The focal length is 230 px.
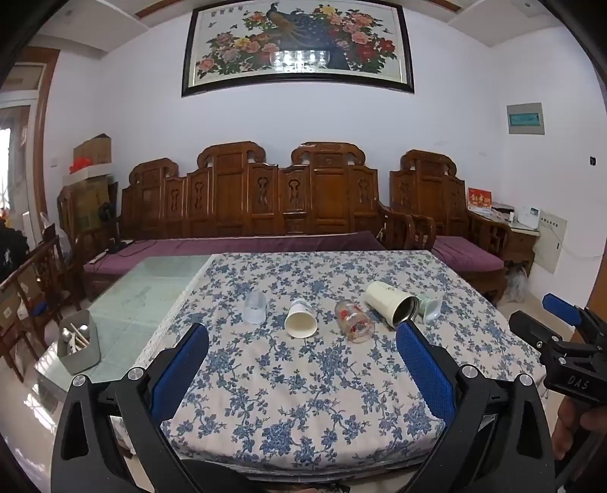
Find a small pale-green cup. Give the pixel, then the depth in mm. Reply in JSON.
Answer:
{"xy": [430, 306], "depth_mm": 535}

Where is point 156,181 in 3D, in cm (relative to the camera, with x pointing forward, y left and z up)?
(154.9, 119.9, 62.6)

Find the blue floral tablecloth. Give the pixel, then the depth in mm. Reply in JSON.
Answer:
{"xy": [303, 398], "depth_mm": 355}

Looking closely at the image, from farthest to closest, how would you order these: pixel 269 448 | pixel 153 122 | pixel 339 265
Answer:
pixel 153 122 > pixel 339 265 > pixel 269 448

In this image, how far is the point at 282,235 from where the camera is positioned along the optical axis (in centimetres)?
161.7

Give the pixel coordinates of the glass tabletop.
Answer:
[151,280]

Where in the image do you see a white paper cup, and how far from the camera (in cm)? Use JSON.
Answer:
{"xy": [300, 322], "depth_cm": 50.0}

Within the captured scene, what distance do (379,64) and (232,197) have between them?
5.101ft

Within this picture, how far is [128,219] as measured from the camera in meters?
1.600

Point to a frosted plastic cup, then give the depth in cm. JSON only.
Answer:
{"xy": [255, 306], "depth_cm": 54.5}

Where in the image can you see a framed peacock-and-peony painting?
[297,41]

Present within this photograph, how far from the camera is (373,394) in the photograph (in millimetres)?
356

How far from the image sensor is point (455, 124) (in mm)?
1404

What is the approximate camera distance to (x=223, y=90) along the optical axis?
4.443 ft

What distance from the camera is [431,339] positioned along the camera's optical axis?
47.1 cm

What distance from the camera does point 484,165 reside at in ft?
4.893

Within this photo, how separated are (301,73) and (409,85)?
84.7 cm

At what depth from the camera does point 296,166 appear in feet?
5.092

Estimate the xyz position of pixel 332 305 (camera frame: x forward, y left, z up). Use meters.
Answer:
(0.626, -0.078, -0.131)

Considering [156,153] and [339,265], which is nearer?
[339,265]

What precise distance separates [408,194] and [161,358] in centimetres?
179.8

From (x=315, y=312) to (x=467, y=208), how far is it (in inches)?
68.08

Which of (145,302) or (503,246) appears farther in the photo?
(503,246)
